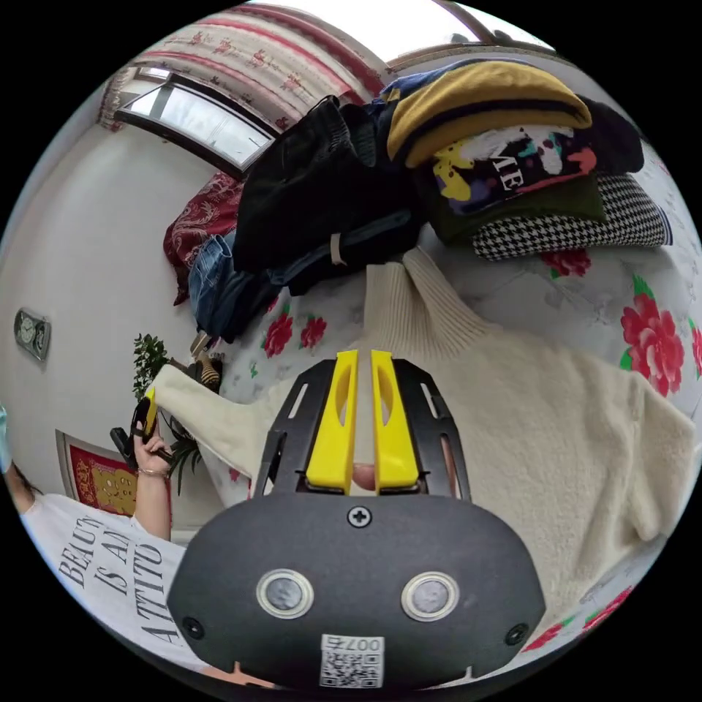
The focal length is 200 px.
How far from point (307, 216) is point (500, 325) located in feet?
1.01

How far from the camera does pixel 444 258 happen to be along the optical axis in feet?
0.91

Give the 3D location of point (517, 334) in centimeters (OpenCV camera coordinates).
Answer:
(18.8, -2.6, 18.7)

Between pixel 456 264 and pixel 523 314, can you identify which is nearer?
pixel 523 314

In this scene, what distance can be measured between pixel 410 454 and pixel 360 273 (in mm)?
383

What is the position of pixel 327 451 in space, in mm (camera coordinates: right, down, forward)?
(-8, 33, 68)

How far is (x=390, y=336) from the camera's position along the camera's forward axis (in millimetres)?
285

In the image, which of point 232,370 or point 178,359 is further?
point 178,359

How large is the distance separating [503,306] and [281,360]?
0.44 meters

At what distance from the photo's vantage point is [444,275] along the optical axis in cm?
27.0

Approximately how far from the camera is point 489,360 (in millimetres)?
200

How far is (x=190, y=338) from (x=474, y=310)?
1.55 meters

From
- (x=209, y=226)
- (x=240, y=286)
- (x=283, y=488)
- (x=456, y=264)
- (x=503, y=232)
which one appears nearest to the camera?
(x=283, y=488)

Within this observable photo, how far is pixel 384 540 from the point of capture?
0.126 feet

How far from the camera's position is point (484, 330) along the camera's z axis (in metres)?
0.21

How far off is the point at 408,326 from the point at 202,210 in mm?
1369

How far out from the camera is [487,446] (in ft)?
0.57

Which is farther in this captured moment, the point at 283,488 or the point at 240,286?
the point at 240,286

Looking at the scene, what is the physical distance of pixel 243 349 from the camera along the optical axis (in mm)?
641

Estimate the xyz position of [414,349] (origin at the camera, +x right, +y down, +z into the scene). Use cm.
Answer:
(8.3, -1.0, 26.2)

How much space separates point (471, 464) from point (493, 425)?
0.153 ft

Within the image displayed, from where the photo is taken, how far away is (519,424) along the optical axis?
160mm

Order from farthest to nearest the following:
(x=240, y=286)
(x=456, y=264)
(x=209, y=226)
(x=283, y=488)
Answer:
1. (x=209, y=226)
2. (x=240, y=286)
3. (x=456, y=264)
4. (x=283, y=488)
